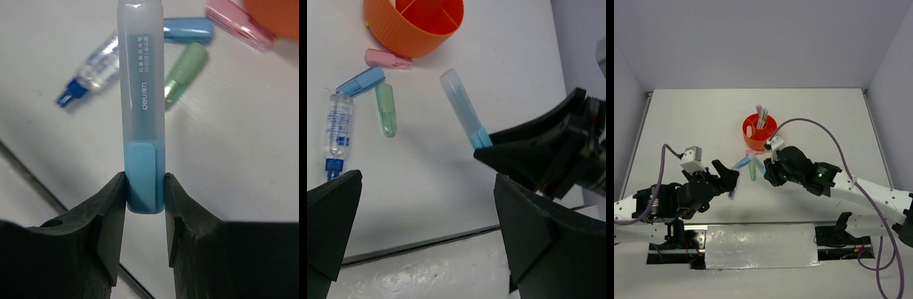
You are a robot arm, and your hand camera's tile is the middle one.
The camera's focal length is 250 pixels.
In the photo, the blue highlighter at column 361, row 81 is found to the left of the gripper.
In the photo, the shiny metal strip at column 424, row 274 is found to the left of the gripper.
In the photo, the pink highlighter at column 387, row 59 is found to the left of the gripper.
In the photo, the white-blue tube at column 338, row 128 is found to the left of the gripper.
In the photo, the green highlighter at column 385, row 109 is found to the left of the gripper.
